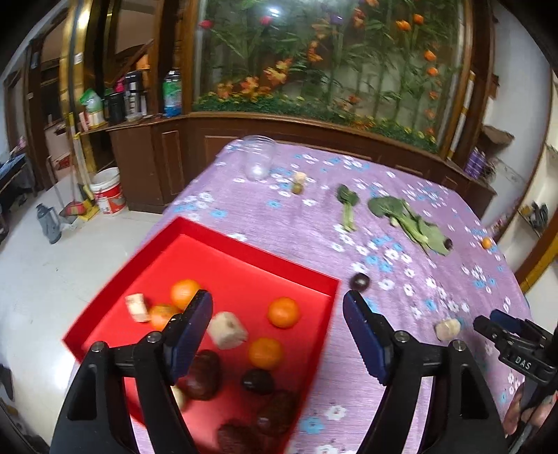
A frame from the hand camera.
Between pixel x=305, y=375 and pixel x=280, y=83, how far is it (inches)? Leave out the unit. 53.2
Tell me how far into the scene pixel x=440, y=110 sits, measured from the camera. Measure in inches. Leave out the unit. 38.8
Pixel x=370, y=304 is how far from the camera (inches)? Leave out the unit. 10.1
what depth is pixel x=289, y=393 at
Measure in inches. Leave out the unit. 6.2
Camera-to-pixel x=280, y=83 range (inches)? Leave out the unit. 41.0
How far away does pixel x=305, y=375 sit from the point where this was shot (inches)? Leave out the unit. 7.1
